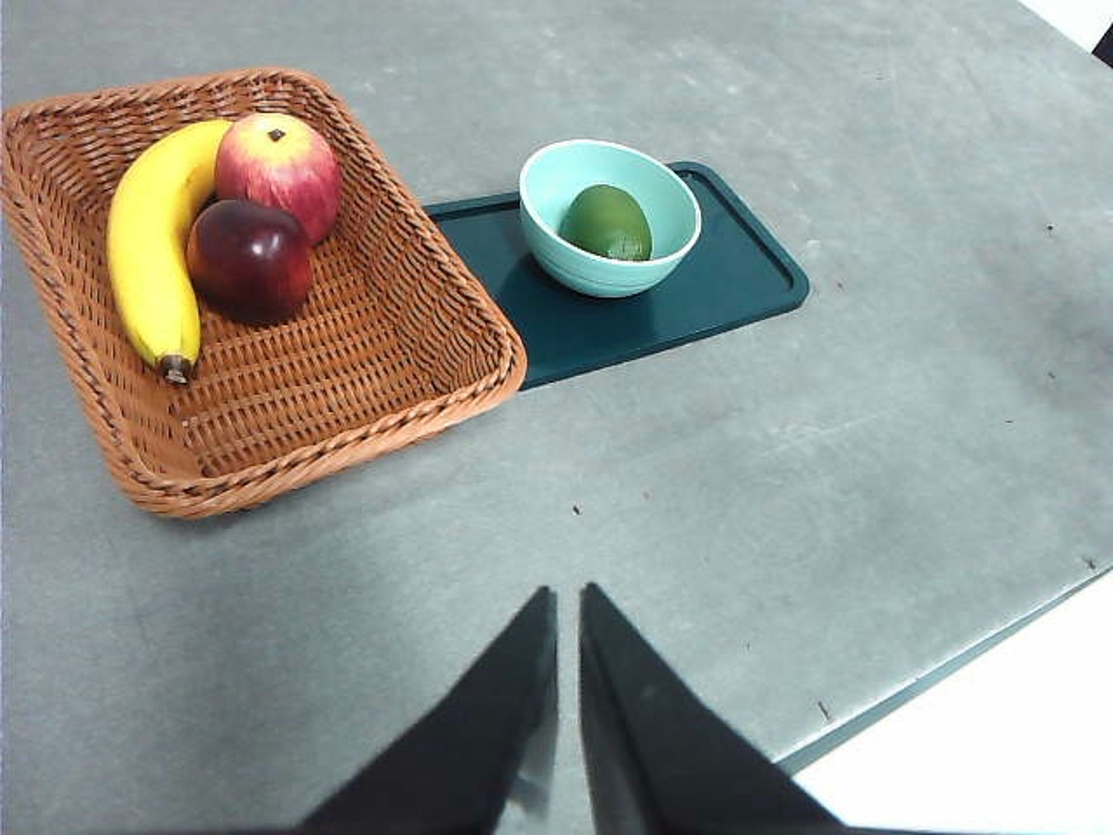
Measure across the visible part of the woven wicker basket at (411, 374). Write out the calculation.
True size: about 19.3 cm
Opposite edges: (55, 337), (411, 196)
Apparent size = sqrt((411 - 55)^2 + (337 - 196)^2) = 383 px
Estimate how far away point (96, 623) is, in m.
0.343
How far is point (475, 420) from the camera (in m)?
0.451
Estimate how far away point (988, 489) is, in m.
0.504
